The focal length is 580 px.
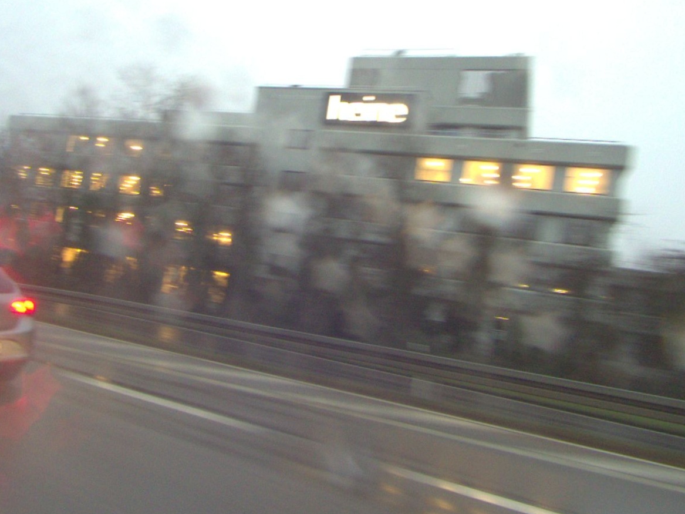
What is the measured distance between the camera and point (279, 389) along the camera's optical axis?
8.62 m

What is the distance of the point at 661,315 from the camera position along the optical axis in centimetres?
2613

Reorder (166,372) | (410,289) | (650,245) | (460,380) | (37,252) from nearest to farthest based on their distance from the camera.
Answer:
(166,372), (460,380), (650,245), (410,289), (37,252)

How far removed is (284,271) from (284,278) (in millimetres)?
533

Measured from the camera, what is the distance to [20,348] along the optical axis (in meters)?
5.05

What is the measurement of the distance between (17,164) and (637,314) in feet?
127

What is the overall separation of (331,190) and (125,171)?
14622 millimetres

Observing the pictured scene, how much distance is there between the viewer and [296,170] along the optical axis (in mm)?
49839

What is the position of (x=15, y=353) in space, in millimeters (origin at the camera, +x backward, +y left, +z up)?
(-4952, 2960, -838)

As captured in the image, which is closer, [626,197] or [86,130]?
[86,130]

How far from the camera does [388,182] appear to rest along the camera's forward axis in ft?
154

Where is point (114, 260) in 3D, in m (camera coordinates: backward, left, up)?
(-38.09, 15.48, -0.22)

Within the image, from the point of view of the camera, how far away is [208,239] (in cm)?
4017

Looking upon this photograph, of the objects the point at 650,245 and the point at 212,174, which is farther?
the point at 212,174

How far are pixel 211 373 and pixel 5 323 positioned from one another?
4507mm

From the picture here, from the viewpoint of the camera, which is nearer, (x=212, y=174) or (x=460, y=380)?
(x=460, y=380)

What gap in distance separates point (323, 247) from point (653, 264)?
52.5ft

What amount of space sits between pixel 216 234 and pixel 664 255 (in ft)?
85.2

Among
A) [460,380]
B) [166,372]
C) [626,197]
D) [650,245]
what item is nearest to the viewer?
[166,372]

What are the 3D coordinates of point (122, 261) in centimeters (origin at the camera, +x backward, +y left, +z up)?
(-3821, 1499, -29)

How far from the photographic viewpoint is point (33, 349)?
5.11m

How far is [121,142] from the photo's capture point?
4641cm

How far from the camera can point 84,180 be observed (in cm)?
3611
